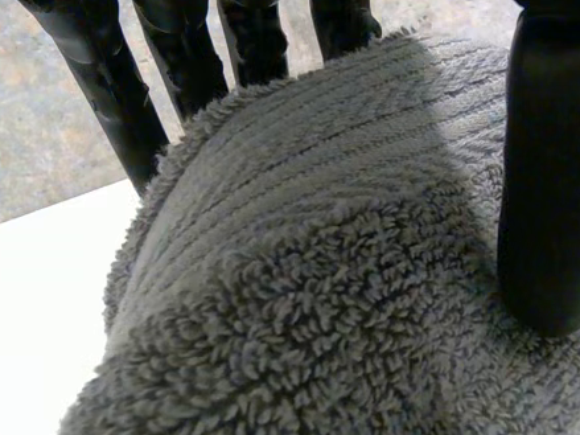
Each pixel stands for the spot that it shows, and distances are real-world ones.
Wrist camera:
distance from the spot at (65,66) to the spot at (303,58) is roughly 28 cm
The distance of the spot at (0,109) from the spot at (56,64) is about 8 cm.
The spot at (15,201) appears at a camera distance of 62 cm.
Comparing how far the spot at (36,57) and the spot at (303,58) are from the camera, the farther is the spot at (303,58).
